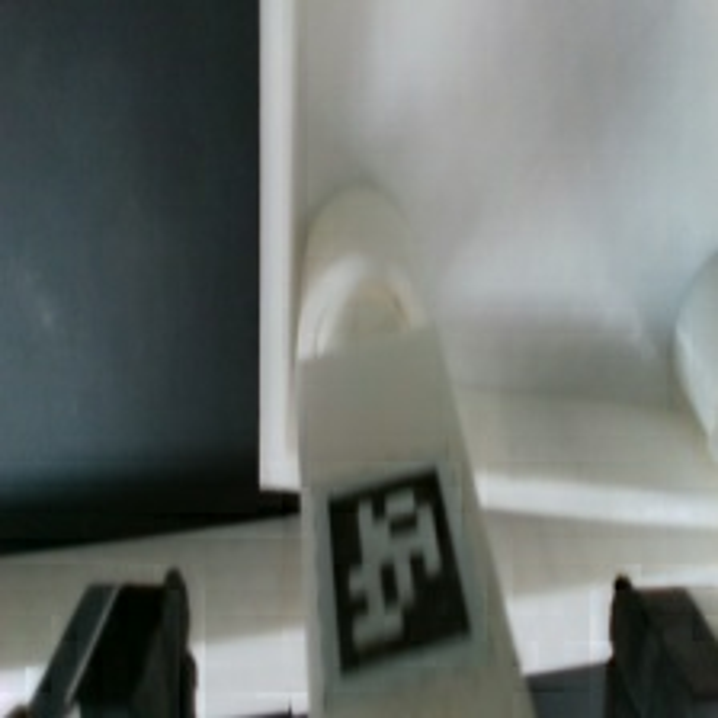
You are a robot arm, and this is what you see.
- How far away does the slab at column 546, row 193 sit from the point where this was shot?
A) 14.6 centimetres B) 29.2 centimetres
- A
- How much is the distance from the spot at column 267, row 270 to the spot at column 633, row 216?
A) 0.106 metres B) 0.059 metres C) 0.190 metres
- A
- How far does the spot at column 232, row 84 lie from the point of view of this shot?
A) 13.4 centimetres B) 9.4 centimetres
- A
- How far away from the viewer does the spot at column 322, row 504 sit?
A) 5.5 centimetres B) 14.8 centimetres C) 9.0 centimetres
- C
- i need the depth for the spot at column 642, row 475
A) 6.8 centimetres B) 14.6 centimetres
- B
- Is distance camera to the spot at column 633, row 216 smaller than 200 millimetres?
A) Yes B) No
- A
